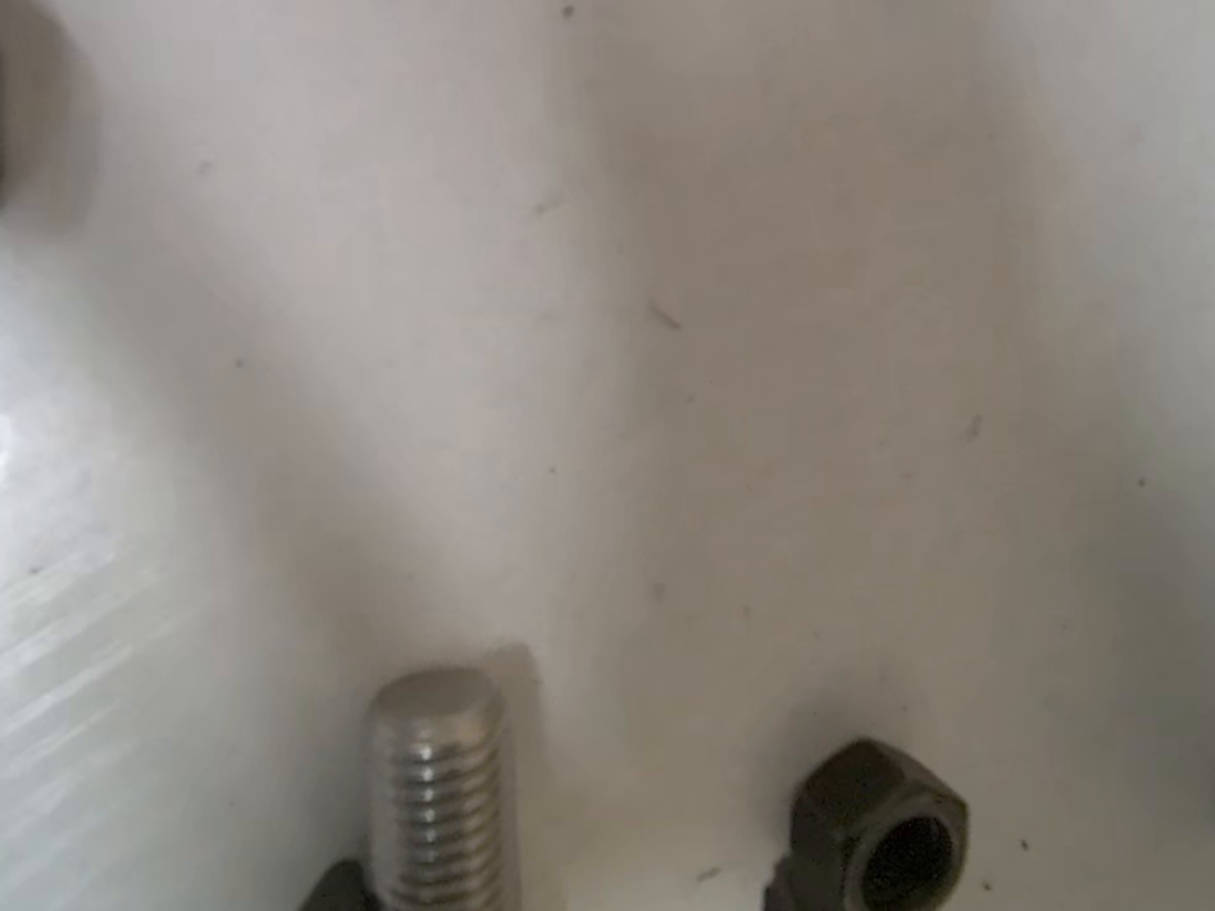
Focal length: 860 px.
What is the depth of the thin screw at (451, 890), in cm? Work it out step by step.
True size: about 1.5 cm
Opposite edges: (374, 895), (519, 886)
Size in the image = sqrt((519 - 374)^2 + (895 - 886)^2) = 145 px
Distance from the camera = focal length * true size / size in the image = 860 * 1.5 / 145 = 8.9 cm
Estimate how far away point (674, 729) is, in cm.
11.1
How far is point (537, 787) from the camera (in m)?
0.106
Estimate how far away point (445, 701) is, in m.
0.089
